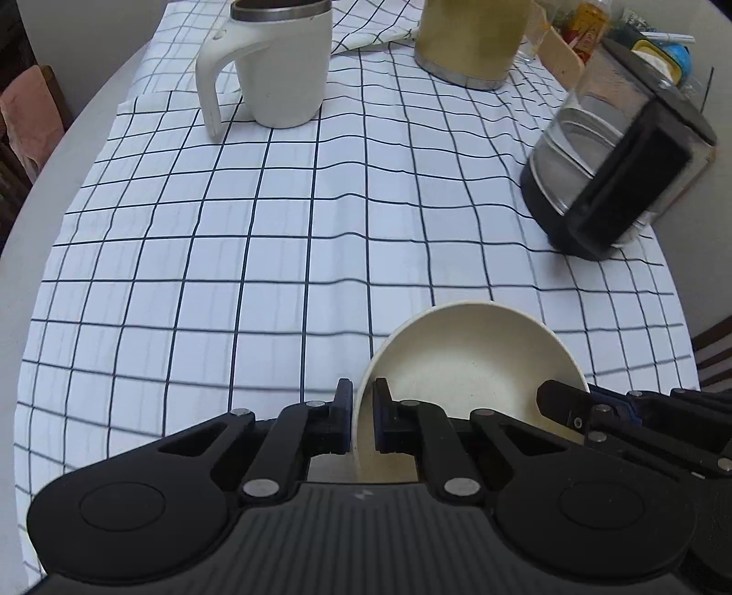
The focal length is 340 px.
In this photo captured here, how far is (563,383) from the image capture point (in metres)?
0.14

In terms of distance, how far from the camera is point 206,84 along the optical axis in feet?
0.74

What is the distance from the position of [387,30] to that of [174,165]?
0.36m

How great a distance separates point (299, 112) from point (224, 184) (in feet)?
0.34

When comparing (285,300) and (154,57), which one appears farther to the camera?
(154,57)

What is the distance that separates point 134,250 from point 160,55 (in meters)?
0.31

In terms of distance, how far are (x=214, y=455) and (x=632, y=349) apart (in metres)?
0.33

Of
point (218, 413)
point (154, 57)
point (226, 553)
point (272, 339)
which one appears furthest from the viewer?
point (154, 57)

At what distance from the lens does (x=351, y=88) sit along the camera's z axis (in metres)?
0.34

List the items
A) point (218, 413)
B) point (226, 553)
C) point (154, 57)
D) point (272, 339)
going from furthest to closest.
point (154, 57) > point (272, 339) > point (218, 413) > point (226, 553)

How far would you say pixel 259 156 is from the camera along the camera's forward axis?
0.934 feet

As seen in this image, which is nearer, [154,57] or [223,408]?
[223,408]

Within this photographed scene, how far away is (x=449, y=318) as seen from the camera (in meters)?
0.16

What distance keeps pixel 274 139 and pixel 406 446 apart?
30.0 cm

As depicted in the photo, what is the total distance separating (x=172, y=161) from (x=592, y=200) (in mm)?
358

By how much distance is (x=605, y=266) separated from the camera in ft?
0.90

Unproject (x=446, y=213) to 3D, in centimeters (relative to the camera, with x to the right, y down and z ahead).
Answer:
(7.1, -7.6, 27.4)

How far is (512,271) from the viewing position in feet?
0.85

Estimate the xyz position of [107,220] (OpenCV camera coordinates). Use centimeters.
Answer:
(-23.3, -7.7, 24.3)

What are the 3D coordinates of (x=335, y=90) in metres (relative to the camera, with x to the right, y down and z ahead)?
(-0.031, -0.242, 0.334)

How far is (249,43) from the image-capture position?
200mm

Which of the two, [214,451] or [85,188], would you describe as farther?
[85,188]

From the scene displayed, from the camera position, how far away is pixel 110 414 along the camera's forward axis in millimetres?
183
